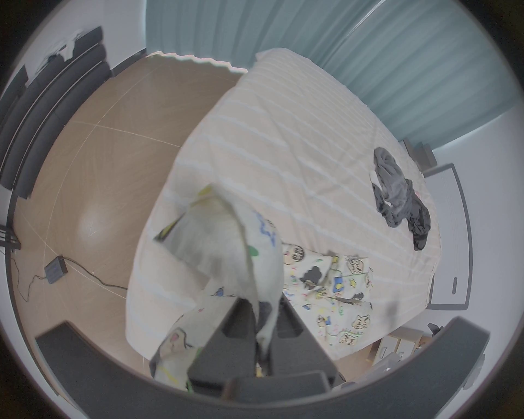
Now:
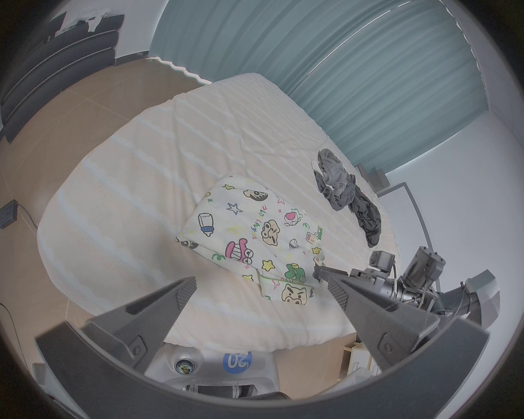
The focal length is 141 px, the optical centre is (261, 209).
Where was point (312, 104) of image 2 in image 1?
[351, 76]
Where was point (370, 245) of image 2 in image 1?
[416, 249]
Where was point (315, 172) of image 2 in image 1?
[374, 186]
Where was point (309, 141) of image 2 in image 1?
[362, 137]
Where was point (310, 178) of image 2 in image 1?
[369, 198]
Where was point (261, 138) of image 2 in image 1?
[321, 165]
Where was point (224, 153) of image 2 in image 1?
[290, 215]
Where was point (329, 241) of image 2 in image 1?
[381, 267]
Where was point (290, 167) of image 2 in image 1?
[352, 195]
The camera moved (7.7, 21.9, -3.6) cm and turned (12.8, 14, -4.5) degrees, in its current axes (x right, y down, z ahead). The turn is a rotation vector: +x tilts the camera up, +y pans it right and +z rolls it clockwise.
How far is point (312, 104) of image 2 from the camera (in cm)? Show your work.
In image 1: (351, 76)
Lens distortion: too large to triangulate
Depth by eye ≈ 119.7 cm
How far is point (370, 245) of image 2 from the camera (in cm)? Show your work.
In image 1: (416, 249)
Lens distortion: too large to triangulate
Depth by eye ≈ 70.8 cm
